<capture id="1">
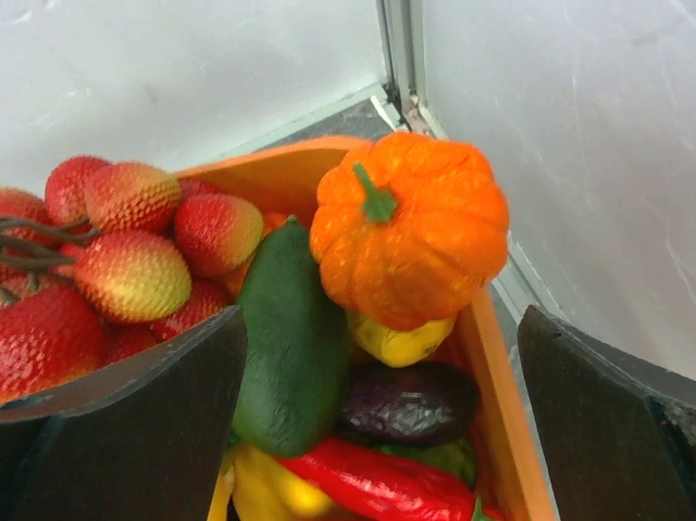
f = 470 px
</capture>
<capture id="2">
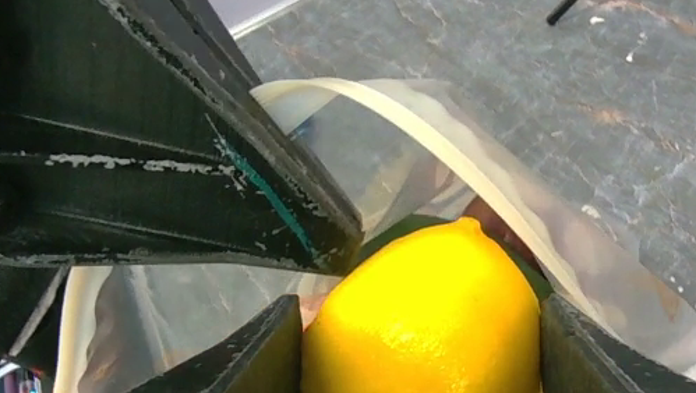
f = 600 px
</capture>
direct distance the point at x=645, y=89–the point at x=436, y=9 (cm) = 18.7
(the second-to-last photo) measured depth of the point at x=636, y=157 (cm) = 21.4
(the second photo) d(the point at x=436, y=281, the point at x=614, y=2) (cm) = 41.2
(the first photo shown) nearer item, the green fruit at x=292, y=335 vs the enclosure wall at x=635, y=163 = green fruit
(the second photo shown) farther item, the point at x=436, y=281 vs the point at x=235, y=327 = point at x=235, y=327
